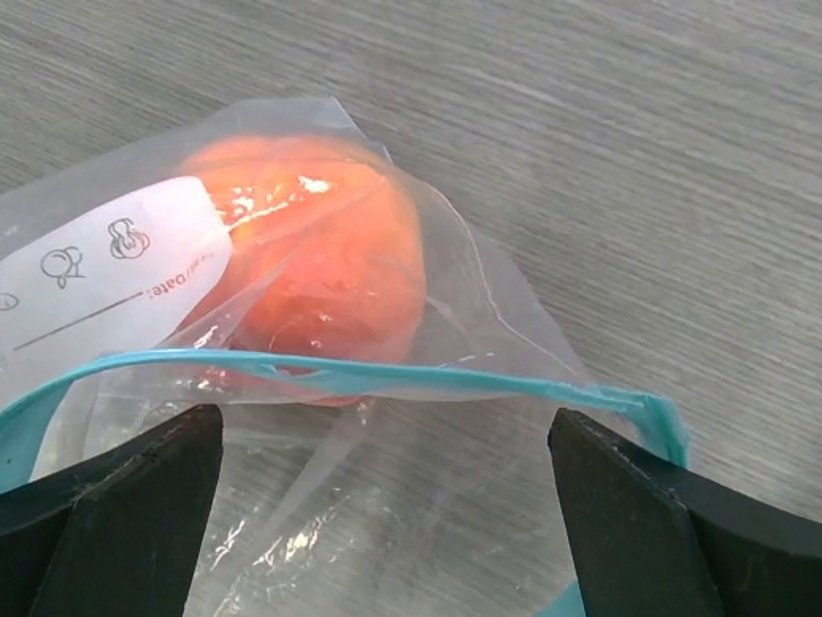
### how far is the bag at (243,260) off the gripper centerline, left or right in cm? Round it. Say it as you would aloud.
three centimetres left

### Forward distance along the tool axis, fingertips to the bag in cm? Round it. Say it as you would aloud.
two centimetres

